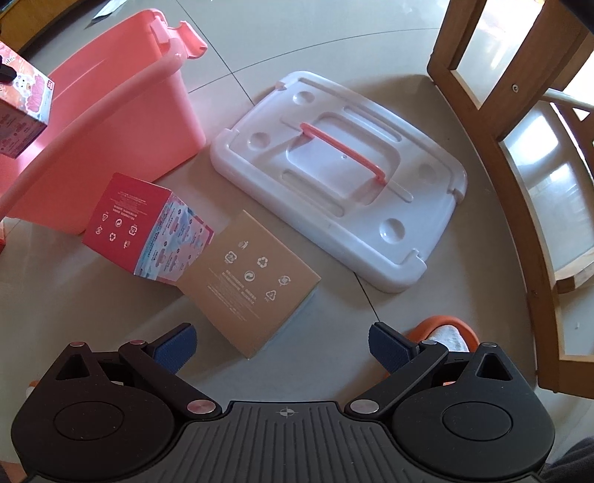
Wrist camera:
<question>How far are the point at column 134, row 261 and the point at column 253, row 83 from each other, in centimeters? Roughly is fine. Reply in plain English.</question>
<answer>About 31 cm.</answer>
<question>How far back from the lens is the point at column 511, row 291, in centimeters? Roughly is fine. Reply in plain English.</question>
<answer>25 cm, roughly.</answer>
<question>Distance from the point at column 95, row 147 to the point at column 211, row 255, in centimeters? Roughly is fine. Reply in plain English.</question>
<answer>That's roughly 17 cm.</answer>
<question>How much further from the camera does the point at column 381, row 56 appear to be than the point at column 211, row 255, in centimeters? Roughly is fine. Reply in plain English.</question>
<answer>16 cm behind.</answer>
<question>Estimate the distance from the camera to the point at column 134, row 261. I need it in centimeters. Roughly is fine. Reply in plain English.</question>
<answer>Approximately 18 cm.</answer>
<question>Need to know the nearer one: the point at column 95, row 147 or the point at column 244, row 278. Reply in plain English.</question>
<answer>The point at column 244, row 278, I think.</answer>
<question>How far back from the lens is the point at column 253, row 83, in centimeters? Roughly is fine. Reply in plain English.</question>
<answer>34 cm, roughly.</answer>
